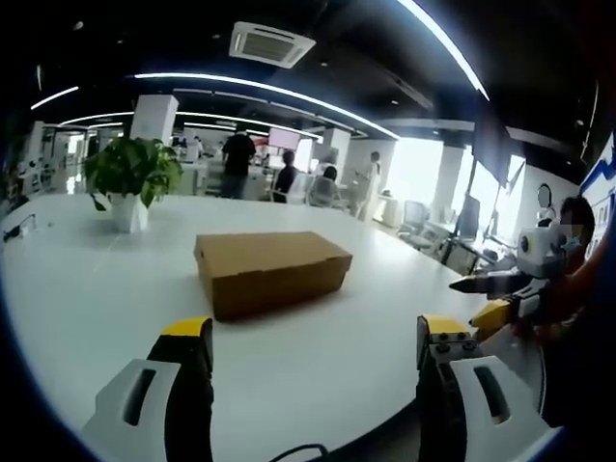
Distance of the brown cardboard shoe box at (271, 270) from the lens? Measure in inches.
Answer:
approx. 12.5 in
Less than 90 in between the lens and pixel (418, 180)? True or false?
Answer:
false
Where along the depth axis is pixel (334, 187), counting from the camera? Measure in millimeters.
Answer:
approx. 3236 mm
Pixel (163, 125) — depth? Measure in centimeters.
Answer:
approx. 370.0 cm
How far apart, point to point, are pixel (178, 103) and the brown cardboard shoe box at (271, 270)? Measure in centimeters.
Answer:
approx. 653.6 cm
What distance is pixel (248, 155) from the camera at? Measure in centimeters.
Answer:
approx. 278.0 cm
